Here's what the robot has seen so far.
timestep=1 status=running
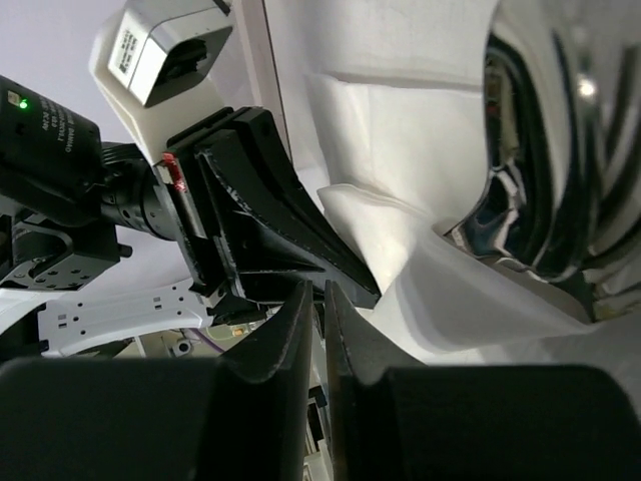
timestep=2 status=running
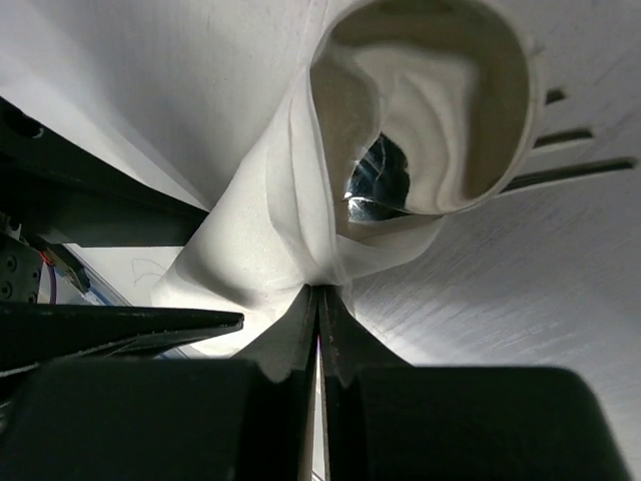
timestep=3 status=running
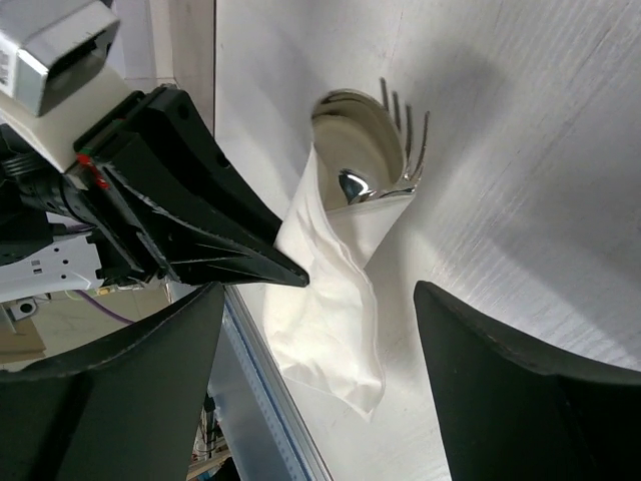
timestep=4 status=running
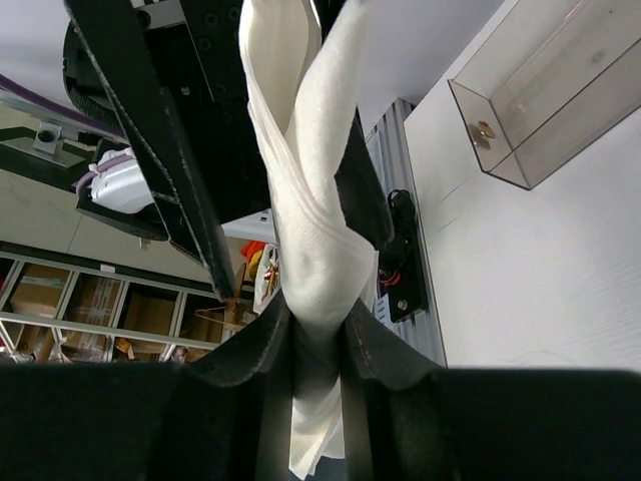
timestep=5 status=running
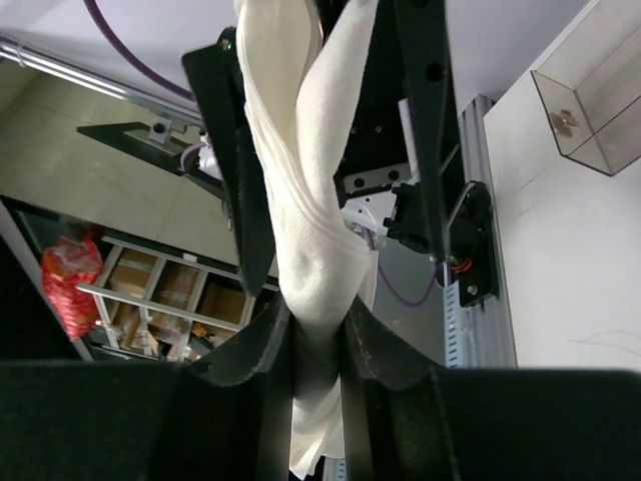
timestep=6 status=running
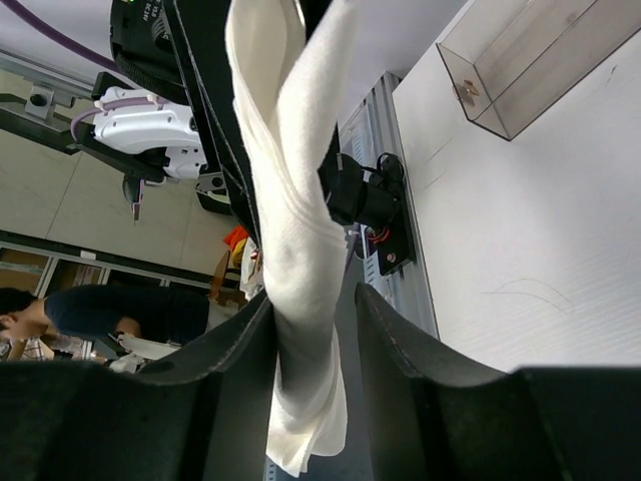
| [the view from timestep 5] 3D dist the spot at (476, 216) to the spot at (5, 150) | 315.6 centimetres |
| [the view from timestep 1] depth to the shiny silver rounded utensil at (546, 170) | 7.4 centimetres |
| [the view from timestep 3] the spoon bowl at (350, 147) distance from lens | 18.3 centimetres |
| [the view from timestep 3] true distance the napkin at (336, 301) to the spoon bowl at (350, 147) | 8.3 centimetres |
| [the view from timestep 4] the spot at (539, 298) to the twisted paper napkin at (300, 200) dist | 33.7 centimetres |
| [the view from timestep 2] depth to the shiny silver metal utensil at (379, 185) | 9.7 centimetres |
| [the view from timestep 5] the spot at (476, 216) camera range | 58.1 centimetres |
